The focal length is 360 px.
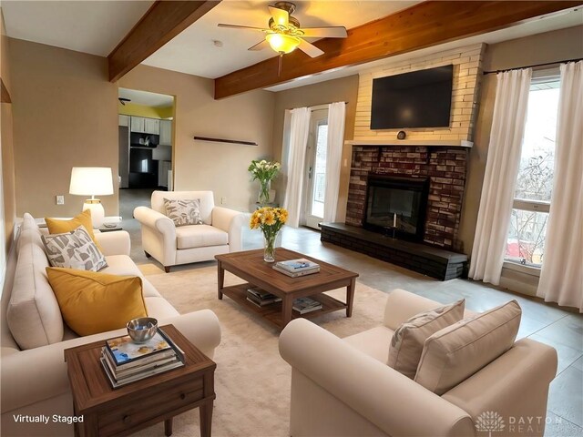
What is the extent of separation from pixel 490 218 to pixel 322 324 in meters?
2.52

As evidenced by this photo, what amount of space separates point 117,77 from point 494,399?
5.70 m

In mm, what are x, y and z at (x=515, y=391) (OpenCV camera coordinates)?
(774, 600, 1238)

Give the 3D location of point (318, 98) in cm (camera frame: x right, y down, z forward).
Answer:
(49, -218, 650)

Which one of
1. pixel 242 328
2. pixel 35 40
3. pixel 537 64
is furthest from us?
pixel 35 40

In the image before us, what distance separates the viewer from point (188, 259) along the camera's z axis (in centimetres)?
401

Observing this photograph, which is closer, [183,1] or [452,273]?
[183,1]

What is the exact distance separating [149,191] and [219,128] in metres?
5.46

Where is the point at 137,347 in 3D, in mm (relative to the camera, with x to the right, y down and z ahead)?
(-557, 465, 1292)

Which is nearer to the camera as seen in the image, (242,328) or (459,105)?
(242,328)

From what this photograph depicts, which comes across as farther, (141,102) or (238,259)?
(141,102)

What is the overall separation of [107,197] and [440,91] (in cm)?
509

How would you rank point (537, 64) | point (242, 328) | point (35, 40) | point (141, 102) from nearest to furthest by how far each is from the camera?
point (242, 328) < point (537, 64) < point (35, 40) < point (141, 102)

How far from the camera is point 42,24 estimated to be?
4113mm

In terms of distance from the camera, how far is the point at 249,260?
3.20 metres

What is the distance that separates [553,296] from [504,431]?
3118 mm

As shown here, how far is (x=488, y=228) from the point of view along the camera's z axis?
413 cm

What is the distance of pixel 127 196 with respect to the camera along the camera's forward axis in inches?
392

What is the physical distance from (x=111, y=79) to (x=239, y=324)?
4465 millimetres

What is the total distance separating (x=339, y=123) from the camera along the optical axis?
5988 mm

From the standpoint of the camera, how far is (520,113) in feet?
12.6

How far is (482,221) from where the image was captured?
419 centimetres

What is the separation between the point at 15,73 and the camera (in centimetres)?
473
